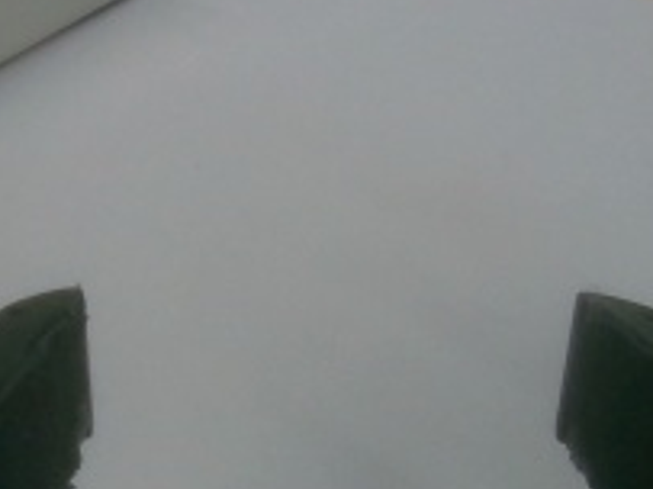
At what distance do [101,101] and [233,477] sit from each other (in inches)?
8.42

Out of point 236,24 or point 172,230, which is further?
point 236,24

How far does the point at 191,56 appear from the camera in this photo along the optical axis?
359 millimetres

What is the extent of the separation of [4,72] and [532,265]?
0.286 metres

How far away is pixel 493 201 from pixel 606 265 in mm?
47

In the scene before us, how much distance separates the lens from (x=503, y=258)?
0.249 meters

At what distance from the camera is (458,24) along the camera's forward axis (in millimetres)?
355

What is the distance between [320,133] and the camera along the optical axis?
30.6 centimetres

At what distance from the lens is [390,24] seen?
0.361m

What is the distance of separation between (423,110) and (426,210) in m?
0.062

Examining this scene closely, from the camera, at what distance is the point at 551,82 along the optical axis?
0.317m

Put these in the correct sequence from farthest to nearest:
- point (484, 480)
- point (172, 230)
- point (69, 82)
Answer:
point (69, 82), point (172, 230), point (484, 480)

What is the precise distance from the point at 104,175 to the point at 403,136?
129 mm

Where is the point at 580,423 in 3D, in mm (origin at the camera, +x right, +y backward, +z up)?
(34, -95, -24)

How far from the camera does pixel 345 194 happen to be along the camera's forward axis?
27.9 centimetres

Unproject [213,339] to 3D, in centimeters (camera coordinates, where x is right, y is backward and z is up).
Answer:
(-3.9, -23.4, -3.2)

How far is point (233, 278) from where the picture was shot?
9.91 inches

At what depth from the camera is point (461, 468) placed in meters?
0.197

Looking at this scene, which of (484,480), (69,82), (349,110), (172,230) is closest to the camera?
(484,480)

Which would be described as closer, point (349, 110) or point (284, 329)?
point (284, 329)

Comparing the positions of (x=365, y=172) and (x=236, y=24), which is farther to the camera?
(x=236, y=24)

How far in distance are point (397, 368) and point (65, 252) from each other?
138 mm

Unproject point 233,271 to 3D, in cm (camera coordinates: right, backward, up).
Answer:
(-3.5, -25.4, -1.0)
